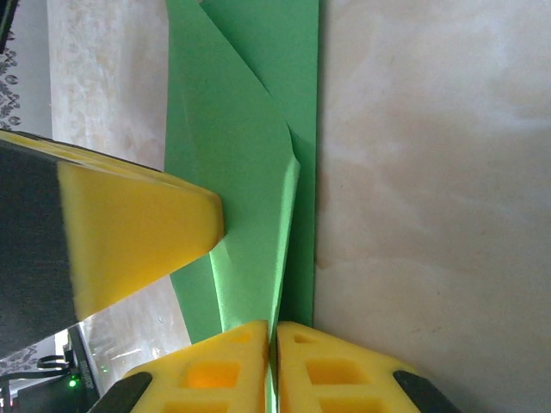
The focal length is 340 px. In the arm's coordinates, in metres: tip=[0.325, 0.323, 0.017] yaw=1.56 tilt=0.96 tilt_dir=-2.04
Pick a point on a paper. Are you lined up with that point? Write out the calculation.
Paper: at (241, 155)
Spot straight below the gripper: (277, 338)
Gap right in the picture ≈ -0.020 m
Gap up in the picture ≈ 0.052 m
Picture right, in the arm's axes = (cos(yaw), sin(yaw)) = (cos(1.56), sin(1.56)) = (0.011, 1.000)
Picture up, in the arm's axes = (-sin(yaw), cos(yaw)) = (-1.000, 0.011)
Move = gap right · picture right + gap up · picture up = -0.020 · (0.011, 1.000) + 0.052 · (-1.000, 0.011) = (-0.052, -0.019) m
New position = tip + move = (0.325, 0.323) + (-0.052, -0.019) = (0.273, 0.304) m
Length of the move = √((-0.052)² + (-0.019)²) = 0.055 m
Lined up (within 0.02 m)? 0.055 ≥ 0.02, so no
